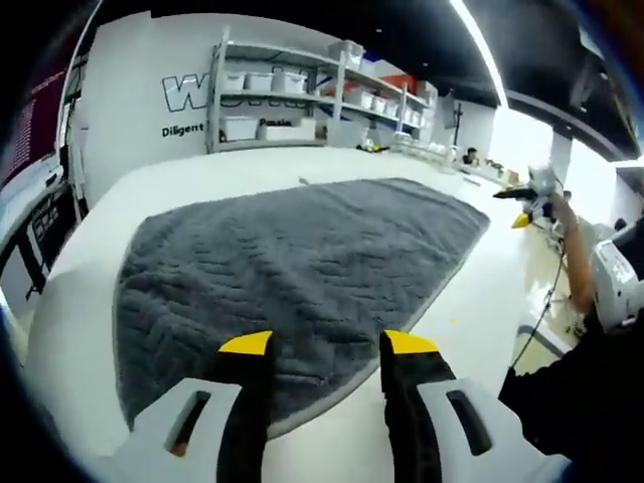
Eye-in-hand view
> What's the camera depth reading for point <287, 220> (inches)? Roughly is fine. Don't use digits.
Eleven inches
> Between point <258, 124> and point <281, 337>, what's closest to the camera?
Point <281, 337>
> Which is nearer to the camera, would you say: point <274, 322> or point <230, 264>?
Point <274, 322>
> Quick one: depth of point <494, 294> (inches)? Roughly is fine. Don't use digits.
Eight inches
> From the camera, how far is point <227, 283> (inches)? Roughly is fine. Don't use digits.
Seven inches
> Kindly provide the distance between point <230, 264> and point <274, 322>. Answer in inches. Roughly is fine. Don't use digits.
Three inches
